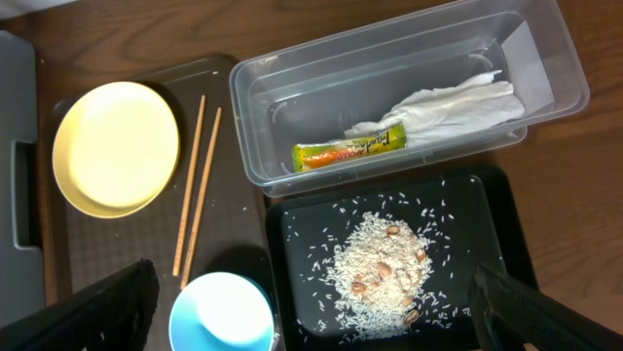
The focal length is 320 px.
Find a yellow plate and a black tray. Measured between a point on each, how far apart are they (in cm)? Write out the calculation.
Yellow plate: at (115, 151), depth ≈ 44.0 cm
Black tray: at (483, 230), depth ≈ 36.1 cm
Gap across the image ≈ 48.1 cm
Depth gap = 44.0 - 36.1 = 7.9 cm
Straight-line distance = sqrt(gap across the image^2 + depth gap^2) = sqrt(48.1^2 + 7.9^2) = 48.7 cm
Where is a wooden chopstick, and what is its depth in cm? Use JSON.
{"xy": [217, 121], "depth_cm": 42.2}
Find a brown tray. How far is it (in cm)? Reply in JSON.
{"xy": [104, 244], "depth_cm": 42.3}
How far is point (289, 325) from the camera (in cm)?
36.9
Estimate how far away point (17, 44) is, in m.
0.46
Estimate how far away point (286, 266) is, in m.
0.39
